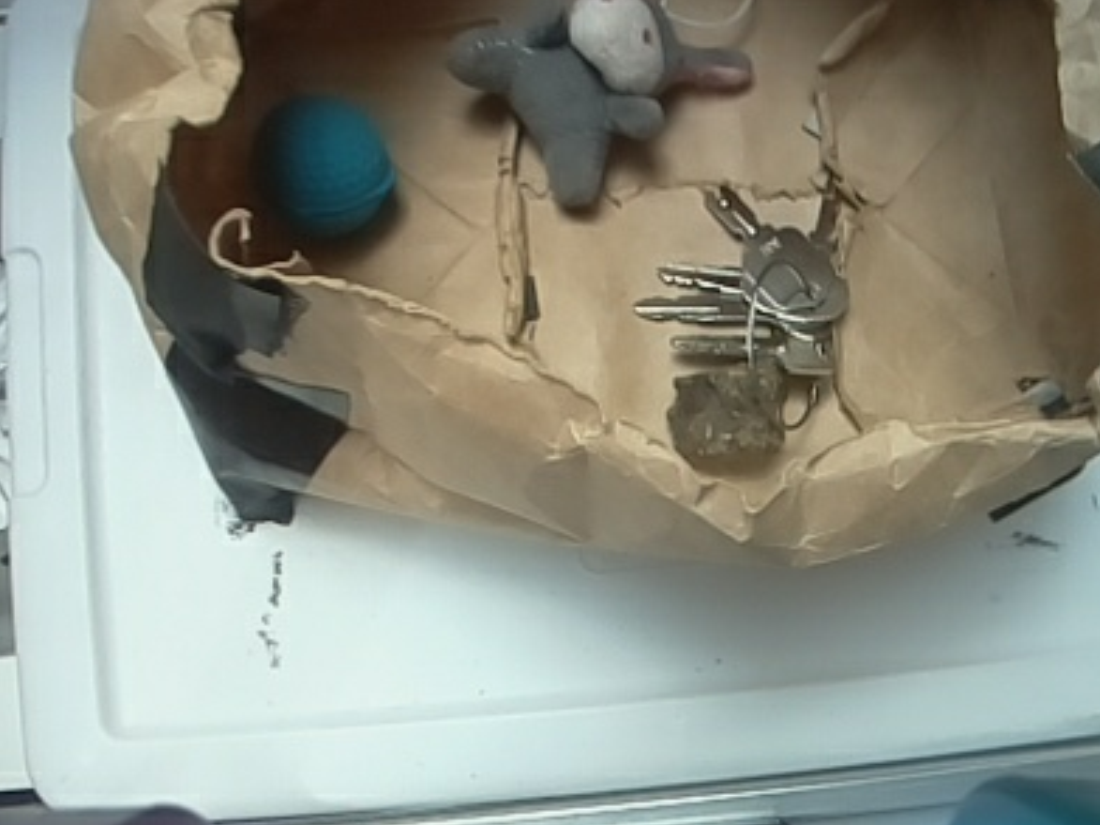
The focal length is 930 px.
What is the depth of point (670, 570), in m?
0.29
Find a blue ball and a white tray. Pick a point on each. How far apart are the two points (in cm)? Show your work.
Blue ball: at (319, 150), depth ≈ 26.7 cm
White tray: at (339, 663), depth ≈ 28.9 cm
Offset across the image ≈ 15.1 cm
Depth offset = 28.9 − 26.7 = 2.2 cm
Straight-line distance = √(offset across the image² + depth offset²) = √(15.1² + 2.2²) = 15.3 cm
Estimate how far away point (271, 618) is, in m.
0.29
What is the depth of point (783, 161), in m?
0.30
